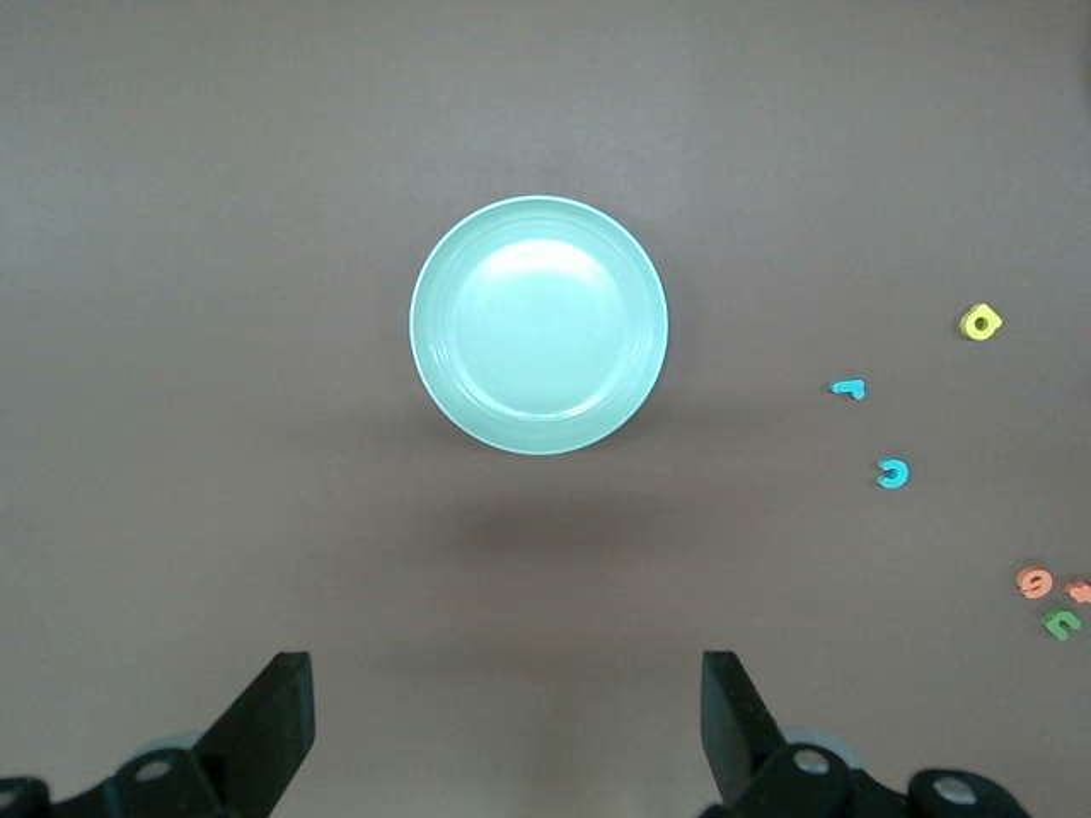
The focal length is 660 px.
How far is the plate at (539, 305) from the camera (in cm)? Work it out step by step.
Physical span ≈ 19.8 cm
Edge pixels: (448, 415), (630, 233)
Apparent span = √((630 - 448)² + (415 - 233)²) = 257 px
Depth = focal length × physical span / apparent span = 660 × 19.8 / 257 = 50.8 cm
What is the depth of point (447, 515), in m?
0.56
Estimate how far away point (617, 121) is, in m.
0.50
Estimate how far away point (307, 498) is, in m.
0.56
